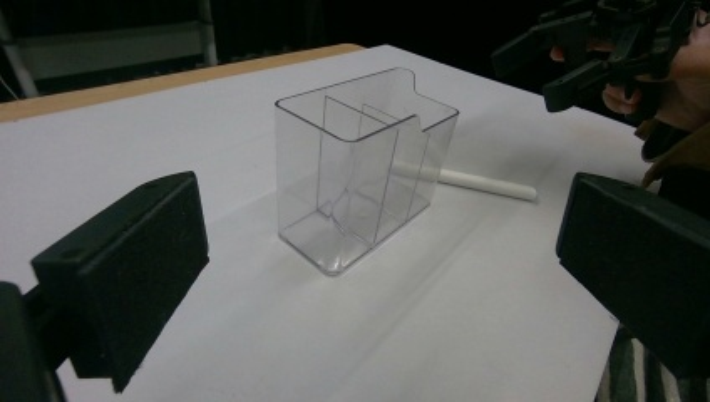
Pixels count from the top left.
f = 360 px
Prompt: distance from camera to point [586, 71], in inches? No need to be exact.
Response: Its depth is about 10 in.

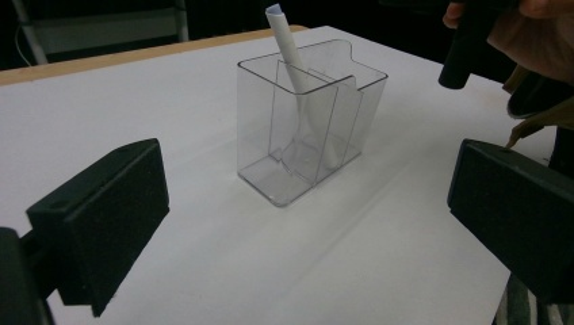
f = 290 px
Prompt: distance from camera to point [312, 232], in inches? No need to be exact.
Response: Its depth is about 9 in.

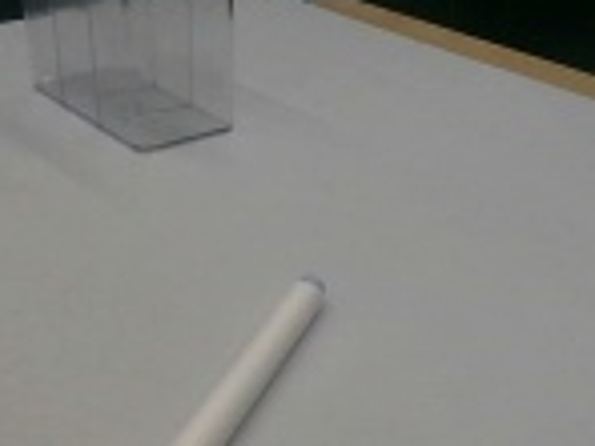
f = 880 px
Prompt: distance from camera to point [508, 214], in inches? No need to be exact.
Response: Its depth is about 16 in.

